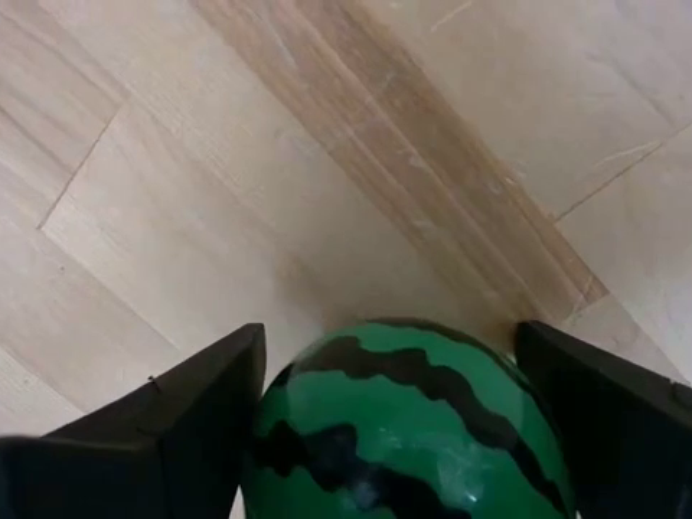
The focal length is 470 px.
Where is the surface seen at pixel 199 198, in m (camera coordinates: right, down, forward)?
(-0.033, -0.014, 0.105)

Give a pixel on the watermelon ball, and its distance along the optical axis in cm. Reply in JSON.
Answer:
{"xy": [410, 418], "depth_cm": 6.6}

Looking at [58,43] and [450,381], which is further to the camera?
[58,43]

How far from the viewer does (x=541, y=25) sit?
8.1 centimetres

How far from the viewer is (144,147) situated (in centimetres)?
10.3

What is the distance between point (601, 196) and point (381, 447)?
65 millimetres

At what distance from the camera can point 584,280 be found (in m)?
0.10

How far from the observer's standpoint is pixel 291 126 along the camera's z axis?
0.10 meters

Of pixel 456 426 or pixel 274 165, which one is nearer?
pixel 456 426

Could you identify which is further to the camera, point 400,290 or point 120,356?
point 120,356

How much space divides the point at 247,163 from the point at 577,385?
0.255 ft

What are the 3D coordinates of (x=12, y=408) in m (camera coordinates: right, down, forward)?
(-0.105, 0.047, 0.145)

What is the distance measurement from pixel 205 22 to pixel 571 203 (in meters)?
0.08

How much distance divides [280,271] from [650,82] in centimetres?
8.2

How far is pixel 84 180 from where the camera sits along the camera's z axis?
0.11 metres

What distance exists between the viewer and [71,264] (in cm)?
11.9

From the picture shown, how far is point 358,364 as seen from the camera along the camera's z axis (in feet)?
0.24

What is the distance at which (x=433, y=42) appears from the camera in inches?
3.36
